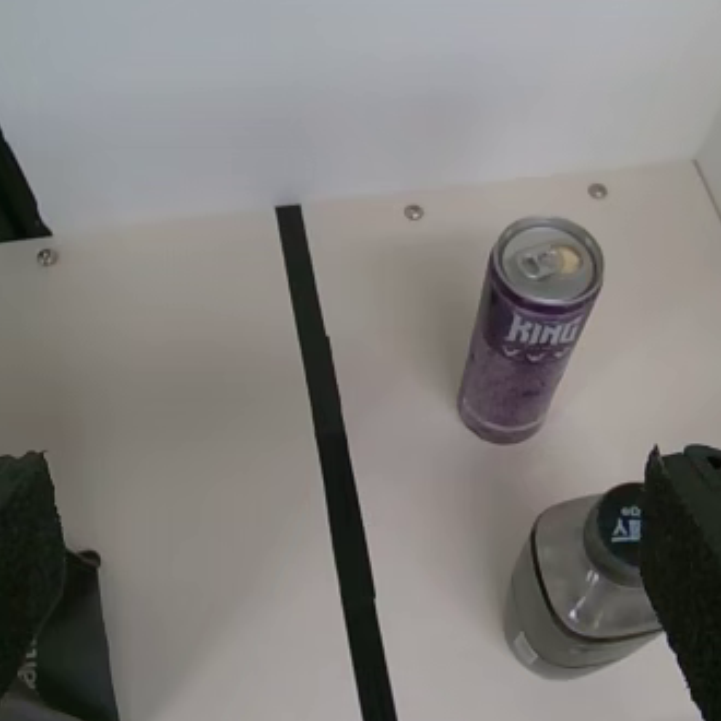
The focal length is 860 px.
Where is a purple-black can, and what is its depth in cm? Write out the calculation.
Location: (545, 278)
Edge pixels: (480, 314), (573, 345)
Apparent size = sqrt((573 - 480)^2 + (345 - 314)^2) = 98 px
Physical size ≈ 5.0 cm
Distance = focal length * physical size / apparent size = 860 * 5.0 / 98 = 43.9 cm
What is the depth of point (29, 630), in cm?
9.9
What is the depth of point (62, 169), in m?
0.546
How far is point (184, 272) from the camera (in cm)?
58.5
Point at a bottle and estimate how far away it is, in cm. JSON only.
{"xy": [577, 617], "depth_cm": 36.5}
